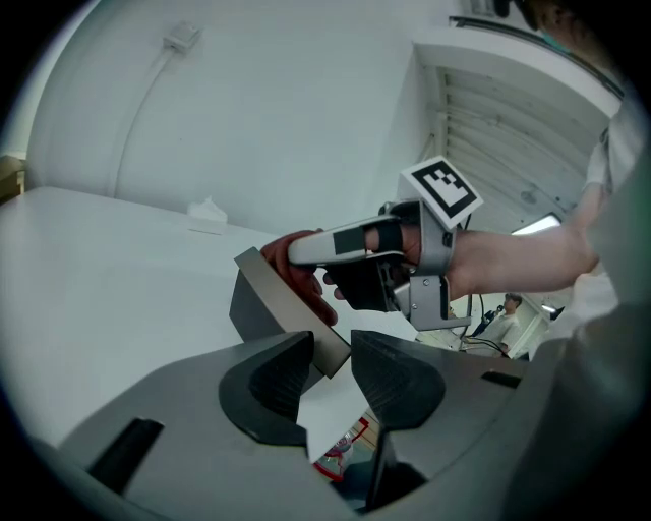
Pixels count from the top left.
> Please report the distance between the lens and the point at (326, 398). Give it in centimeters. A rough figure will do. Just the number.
16
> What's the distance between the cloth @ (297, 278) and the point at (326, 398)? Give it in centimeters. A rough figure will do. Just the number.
17
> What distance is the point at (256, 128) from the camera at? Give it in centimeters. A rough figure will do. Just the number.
41
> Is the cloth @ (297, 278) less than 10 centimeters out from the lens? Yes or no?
no
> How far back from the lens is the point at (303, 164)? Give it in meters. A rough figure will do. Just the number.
0.62
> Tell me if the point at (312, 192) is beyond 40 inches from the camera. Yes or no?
no
